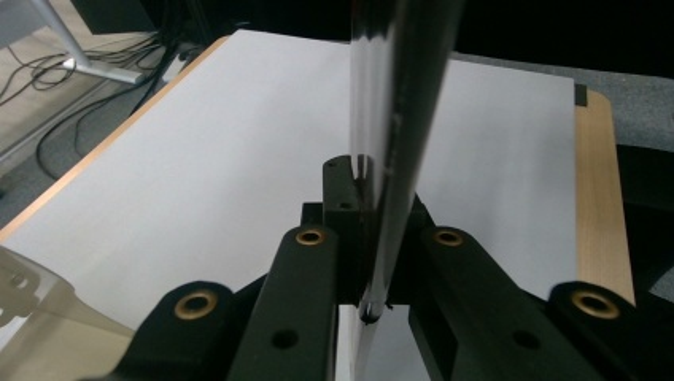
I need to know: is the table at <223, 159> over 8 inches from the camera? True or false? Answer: true
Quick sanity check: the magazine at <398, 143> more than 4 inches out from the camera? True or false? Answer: false
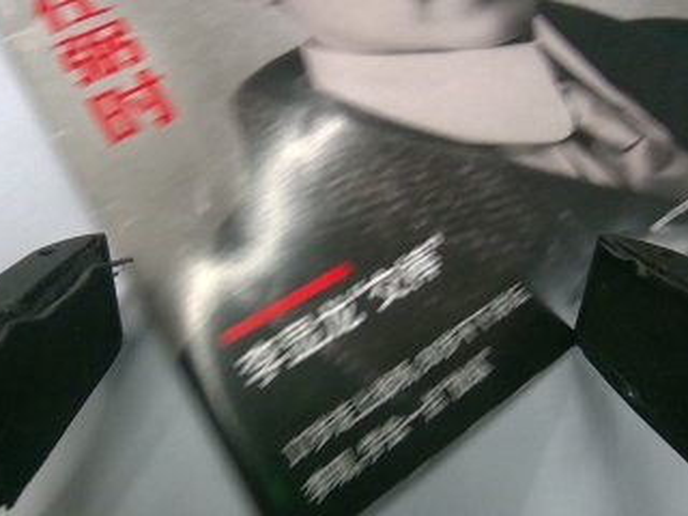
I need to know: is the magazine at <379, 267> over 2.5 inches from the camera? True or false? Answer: true
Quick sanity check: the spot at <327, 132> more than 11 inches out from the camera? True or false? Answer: false
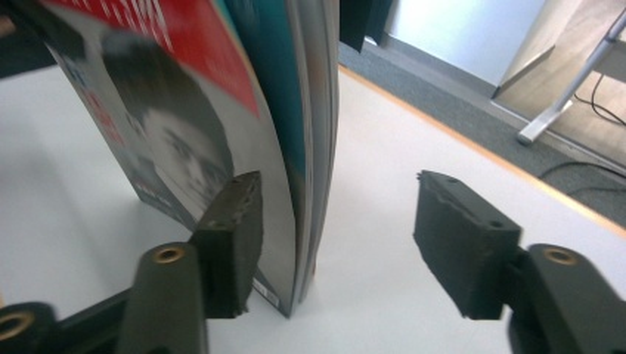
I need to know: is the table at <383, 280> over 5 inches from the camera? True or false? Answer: true
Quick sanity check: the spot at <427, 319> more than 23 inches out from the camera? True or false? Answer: false
